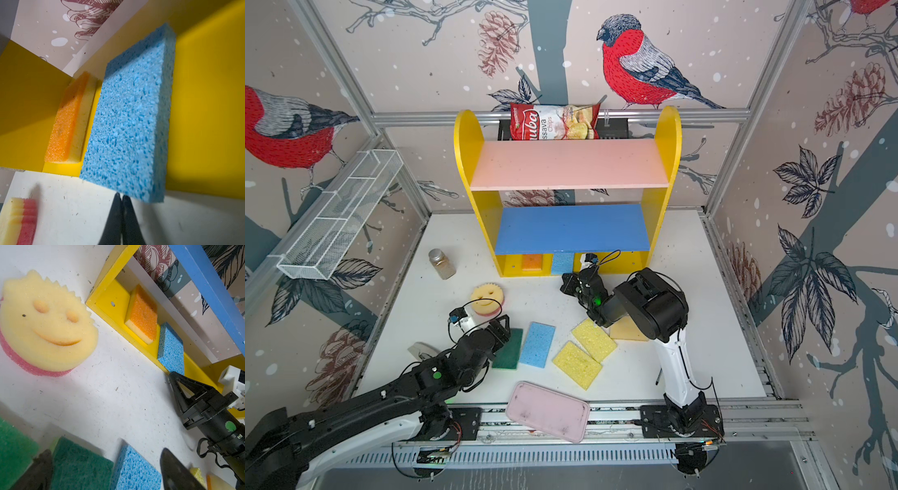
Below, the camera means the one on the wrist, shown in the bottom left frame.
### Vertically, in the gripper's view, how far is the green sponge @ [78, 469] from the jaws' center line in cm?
Just 5.4 cm down.

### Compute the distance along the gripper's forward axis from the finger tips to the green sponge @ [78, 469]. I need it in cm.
Close to 2.5 cm.

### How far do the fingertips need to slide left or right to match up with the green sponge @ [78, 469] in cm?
2.5 cm to the left, more or less.

